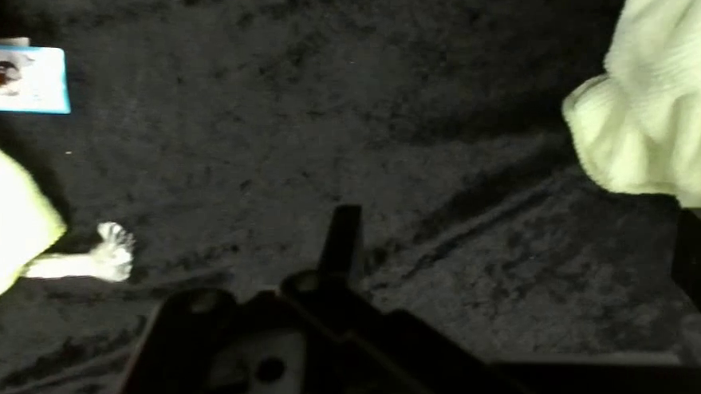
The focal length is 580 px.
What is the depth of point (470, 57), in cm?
26.5
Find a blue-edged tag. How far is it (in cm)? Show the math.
Position in the image: (25, 80)
Endpoints: (18, 112), (20, 37)
Size in the image = √((20 - 18)² + (112 - 37)²) = 75 px
Physical size ≈ 3.8 cm
Distance = focal length × physical size / size in the image = 580 × 3.8 / 75 = 29.4 cm
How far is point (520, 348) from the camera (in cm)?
31.2
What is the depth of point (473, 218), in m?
0.290
